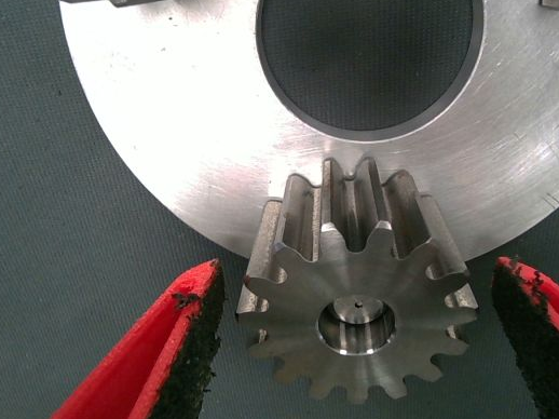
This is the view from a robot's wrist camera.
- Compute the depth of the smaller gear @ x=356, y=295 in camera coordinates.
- Its depth is about 8.8 cm.
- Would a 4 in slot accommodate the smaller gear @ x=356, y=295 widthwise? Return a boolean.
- true
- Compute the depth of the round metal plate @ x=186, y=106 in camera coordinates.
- About 9.7 cm.
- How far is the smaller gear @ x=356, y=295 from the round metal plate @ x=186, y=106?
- About 5.8 cm apart.
